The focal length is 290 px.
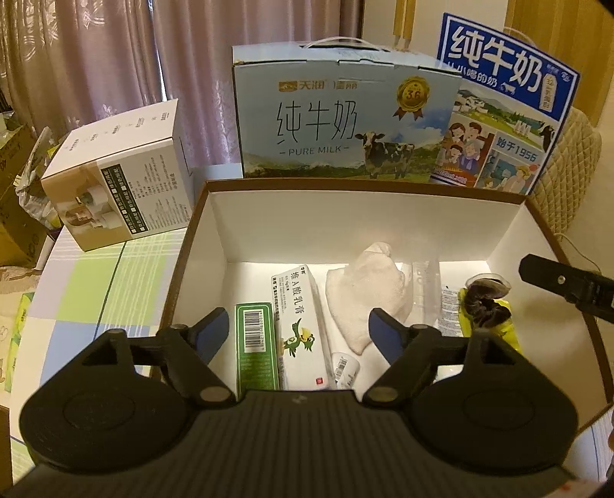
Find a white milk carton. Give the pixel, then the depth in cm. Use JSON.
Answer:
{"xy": [301, 326], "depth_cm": 23.1}

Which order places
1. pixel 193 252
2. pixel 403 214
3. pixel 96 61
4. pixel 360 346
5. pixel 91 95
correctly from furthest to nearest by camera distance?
pixel 91 95 → pixel 96 61 → pixel 403 214 → pixel 360 346 → pixel 193 252

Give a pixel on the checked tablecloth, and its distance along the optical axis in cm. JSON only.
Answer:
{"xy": [100, 276], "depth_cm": 30.0}

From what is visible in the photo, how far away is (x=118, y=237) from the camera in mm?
326

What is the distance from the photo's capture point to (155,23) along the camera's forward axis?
733 mm

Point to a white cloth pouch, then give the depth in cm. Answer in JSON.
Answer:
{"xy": [365, 295], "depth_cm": 25.3}

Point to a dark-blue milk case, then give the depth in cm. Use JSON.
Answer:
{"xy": [507, 104], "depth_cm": 30.1}

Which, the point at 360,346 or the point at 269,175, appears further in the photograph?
the point at 269,175

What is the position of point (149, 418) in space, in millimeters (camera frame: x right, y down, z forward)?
(-33, 37, 47)

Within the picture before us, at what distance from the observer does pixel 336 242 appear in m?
0.29

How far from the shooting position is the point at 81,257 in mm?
315

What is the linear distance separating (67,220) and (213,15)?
99.8cm

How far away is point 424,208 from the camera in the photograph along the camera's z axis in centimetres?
26.2

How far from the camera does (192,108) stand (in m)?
1.10

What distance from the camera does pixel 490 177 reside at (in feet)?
1.30

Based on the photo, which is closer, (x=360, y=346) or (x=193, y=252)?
(x=193, y=252)

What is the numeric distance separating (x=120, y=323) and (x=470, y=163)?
54.2cm

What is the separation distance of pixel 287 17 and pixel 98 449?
48.48 inches

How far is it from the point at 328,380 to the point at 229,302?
0.453 feet

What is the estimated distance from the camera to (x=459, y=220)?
27.4 centimetres

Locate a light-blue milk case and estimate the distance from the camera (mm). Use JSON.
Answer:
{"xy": [345, 115], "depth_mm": 293}

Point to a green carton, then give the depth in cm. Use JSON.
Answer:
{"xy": [255, 349], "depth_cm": 20.3}

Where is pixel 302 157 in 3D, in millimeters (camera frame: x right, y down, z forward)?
(2, -101, 323)
